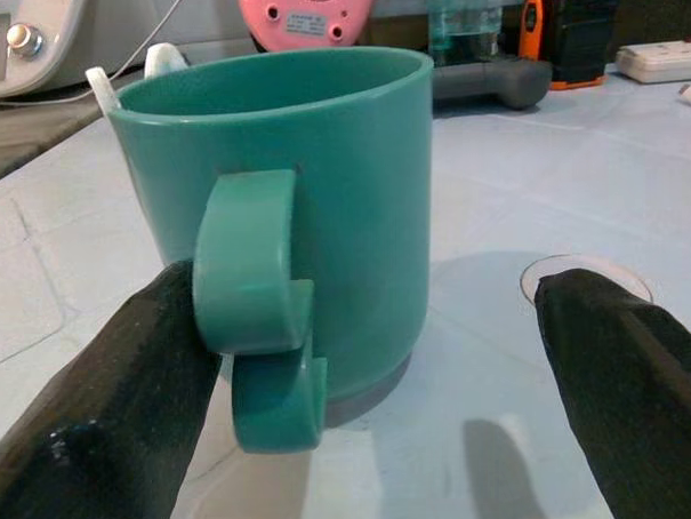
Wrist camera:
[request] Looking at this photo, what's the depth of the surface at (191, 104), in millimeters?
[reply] 138
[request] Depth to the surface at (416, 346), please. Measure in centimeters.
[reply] 16.1
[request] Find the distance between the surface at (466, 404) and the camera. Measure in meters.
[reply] 0.139
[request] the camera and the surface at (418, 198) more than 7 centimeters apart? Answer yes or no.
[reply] Yes.
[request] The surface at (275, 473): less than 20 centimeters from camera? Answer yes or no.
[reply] Yes.
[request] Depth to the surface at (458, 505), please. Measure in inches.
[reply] 4.5
